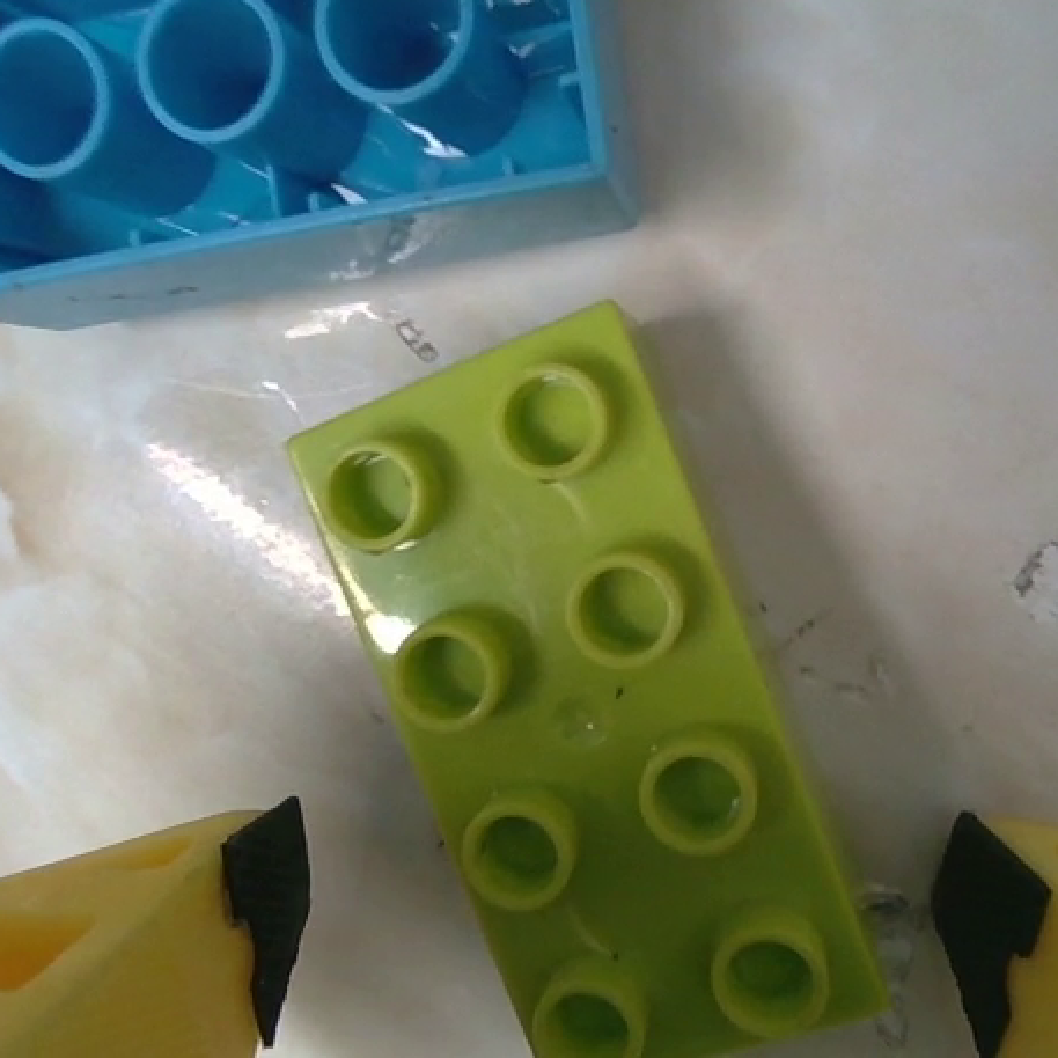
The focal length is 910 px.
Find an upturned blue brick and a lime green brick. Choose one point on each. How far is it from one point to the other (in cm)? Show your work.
Upturned blue brick: at (248, 133), depth ≈ 7.6 cm
Lime green brick: at (596, 735), depth ≈ 7.9 cm
Offset across the image ≈ 5.9 cm
Depth offset = 7.9 − 7.6 = 0.3 cm
Distance = √(offset across the image² + depth offset²) = √(5.9² + 0.3²) = 5.9 cm
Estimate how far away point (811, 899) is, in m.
0.078
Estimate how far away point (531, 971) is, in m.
0.082
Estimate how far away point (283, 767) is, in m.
0.102
